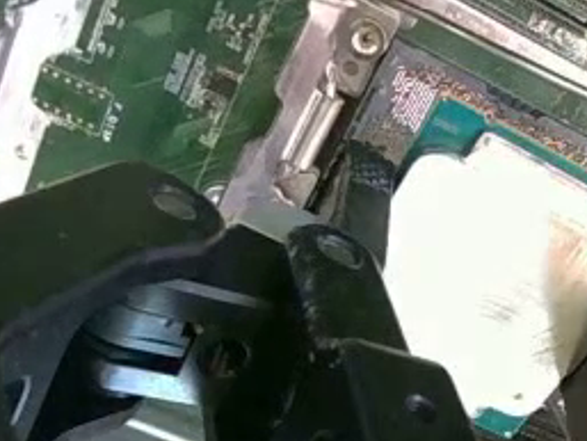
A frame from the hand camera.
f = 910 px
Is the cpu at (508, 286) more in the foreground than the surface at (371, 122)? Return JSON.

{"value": true}

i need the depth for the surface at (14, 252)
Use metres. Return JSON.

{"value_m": 0.088}

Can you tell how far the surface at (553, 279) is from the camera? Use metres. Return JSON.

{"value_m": 0.139}

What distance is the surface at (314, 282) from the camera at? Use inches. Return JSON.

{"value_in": 4.1}

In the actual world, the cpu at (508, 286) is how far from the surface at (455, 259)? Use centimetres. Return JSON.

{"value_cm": 1.0}

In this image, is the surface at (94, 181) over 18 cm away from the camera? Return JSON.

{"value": false}

